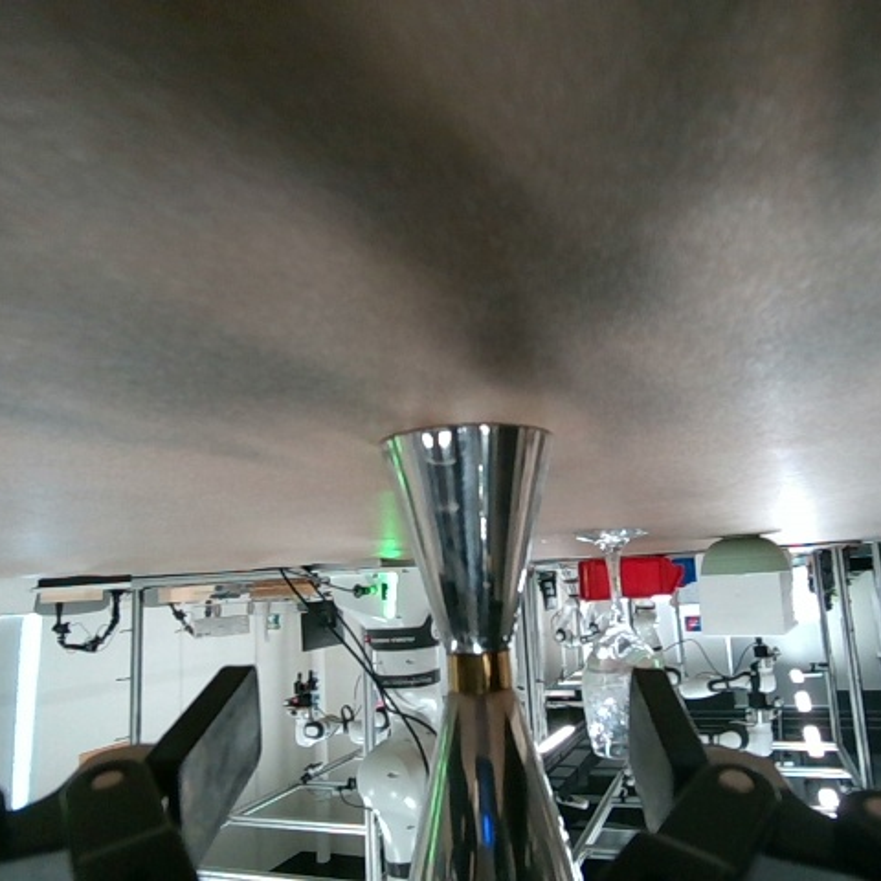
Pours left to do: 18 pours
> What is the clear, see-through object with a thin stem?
A stemmed drinking glass
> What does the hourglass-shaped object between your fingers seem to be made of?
It seems to be made of shiny, polished metal.
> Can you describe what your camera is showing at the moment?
The view is upside down, with a brownish tabletop filling the upper part and a shiny hourglass-shaped metal object standing on it between my dark gripper fingers. Farther back on the table are a stemmed glass, something red, and a pale green rounded object by a white boxy one. Behind them is a bright lab-like room with metal frames and white robot arms.
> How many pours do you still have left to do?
18 pours
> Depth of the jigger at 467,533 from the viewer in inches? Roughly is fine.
6 in.
